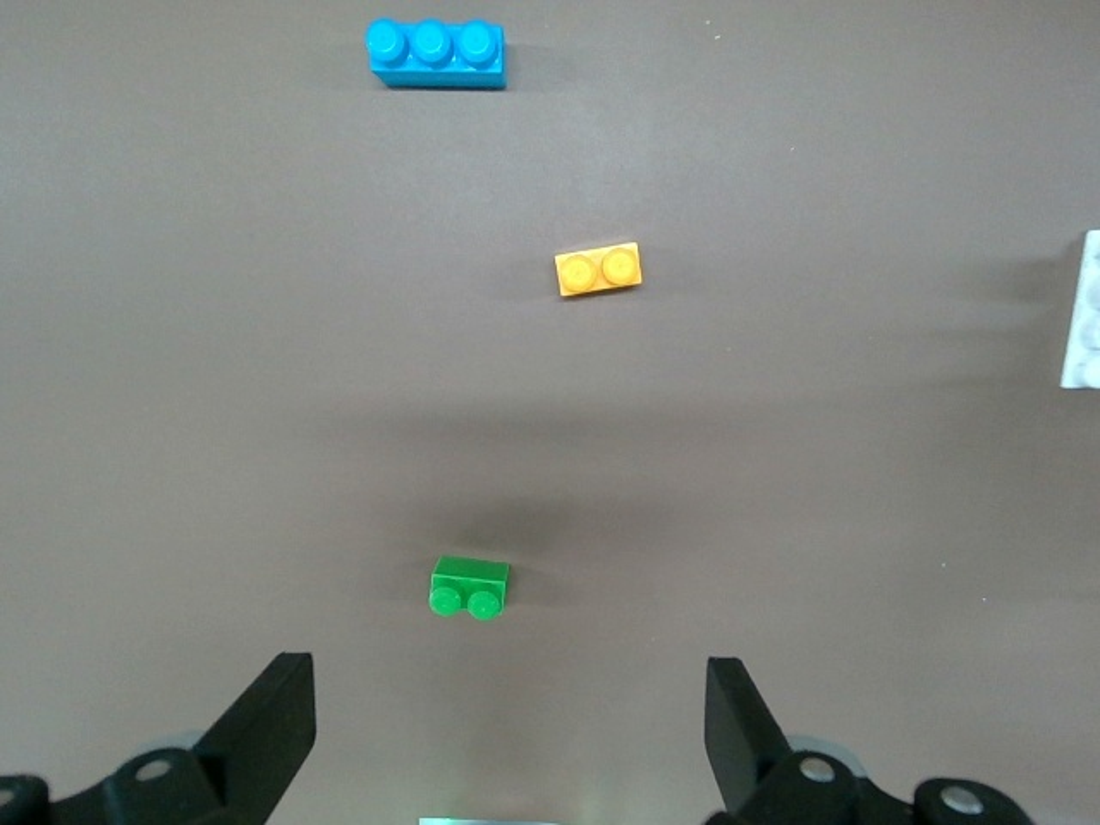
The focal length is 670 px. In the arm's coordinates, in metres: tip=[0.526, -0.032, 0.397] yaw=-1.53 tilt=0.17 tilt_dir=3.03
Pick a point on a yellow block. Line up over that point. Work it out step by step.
Yellow block: pixel (609, 267)
Where the gripper would land: (554, 377)
Error right in the picture ≈ 0.043 m
Error up in the picture ≈ 0.087 m
Picture right, in the arm's axes = (cos(yaw), sin(yaw)) = (cos(-1.53), sin(-1.53)) = (0.041, -0.999)
Picture up, in the arm's axes = (-sin(yaw), cos(yaw)) = (0.999, 0.041)
Move = error right × picture right + error up × picture up = 0.043 × (0.041, -0.999) + 0.087 × (0.999, 0.041) = (0.089, -0.039) m
Target = tip + move = (0.526, -0.032) + (0.089, -0.039) = (0.615, -0.071) m
Distance to move = √(0.089² + (-0.039)²) = 0.097 m
Lined up before moving (within 0.02 m)? 0.097 ≥ 0.02, so no
